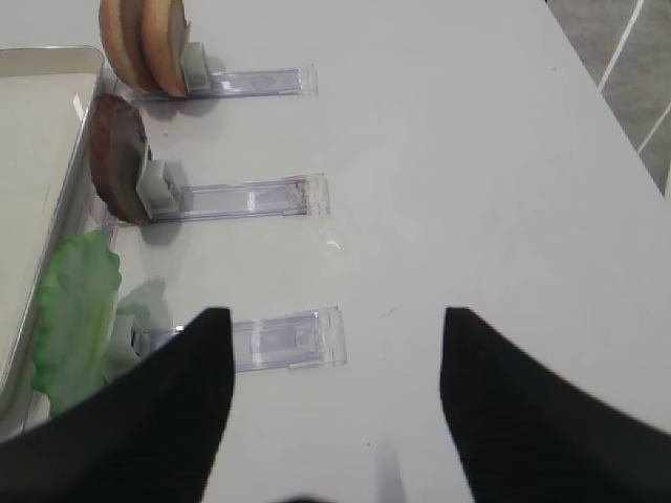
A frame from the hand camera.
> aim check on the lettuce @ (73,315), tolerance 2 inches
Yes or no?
No
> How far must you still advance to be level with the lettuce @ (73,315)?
101 millimetres
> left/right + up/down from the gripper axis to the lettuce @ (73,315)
Left 119 millimetres / down 52 millimetres
